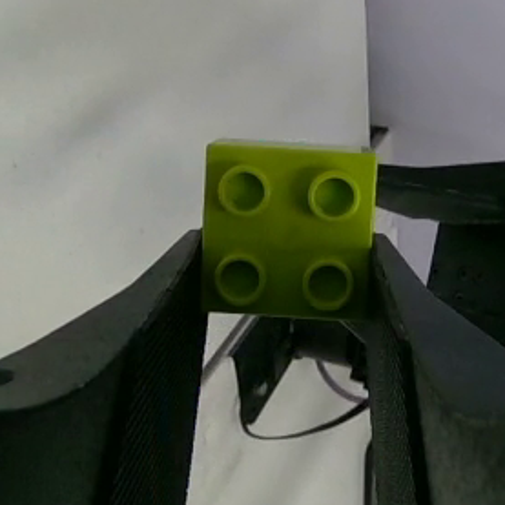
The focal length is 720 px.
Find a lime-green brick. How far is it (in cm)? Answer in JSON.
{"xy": [287, 206], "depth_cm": 13.2}
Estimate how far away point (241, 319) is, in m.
0.553
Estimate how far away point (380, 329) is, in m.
0.104
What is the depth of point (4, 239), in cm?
31.8
